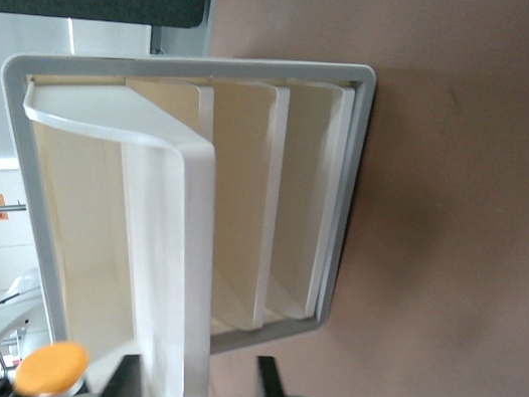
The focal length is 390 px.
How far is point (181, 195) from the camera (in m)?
0.146
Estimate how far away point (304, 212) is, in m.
0.416
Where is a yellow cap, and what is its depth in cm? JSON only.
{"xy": [53, 366], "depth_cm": 20.8}
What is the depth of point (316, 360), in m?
0.479
